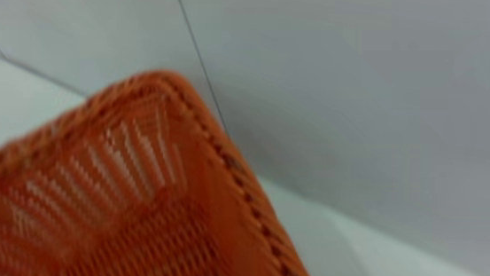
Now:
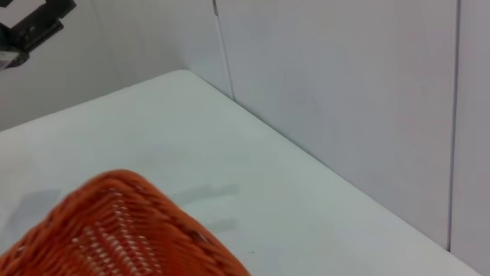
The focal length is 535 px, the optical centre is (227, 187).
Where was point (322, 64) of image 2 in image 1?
[60, 1]
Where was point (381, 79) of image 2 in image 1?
[116, 5]
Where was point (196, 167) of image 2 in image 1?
out of view
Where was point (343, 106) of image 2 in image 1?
[98, 42]
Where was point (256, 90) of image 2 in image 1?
[18, 43]
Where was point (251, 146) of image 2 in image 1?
[30, 108]
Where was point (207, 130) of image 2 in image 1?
out of view
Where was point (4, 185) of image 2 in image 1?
out of view
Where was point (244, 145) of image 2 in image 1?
[23, 109]
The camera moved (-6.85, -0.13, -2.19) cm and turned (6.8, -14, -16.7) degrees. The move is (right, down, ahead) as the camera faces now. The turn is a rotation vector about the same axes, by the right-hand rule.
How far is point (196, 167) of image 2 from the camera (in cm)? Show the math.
Match in image 1: out of view, so can't triangulate
Estimated depth ≈ 60.6 cm
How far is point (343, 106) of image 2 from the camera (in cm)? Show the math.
Match in image 1: (98, 42)
Lens distortion: small
Without the rotation = (98, 42) rotated by (-6.8, 14, 16.7) degrees = (267, 99)
Parallax in x = 267 − 343 = -76 px
Pixels from centre = 267 − 227 = 40 px
Depth = (focal length × move right − pixels from centre × move ahead) / parallax = (535 × (-6.85) − 40 × (-2.19)) / (-76) = (-3664.75 − (-87.6)) / (-76) = -3577.15 / (-76) = 47.1 cm
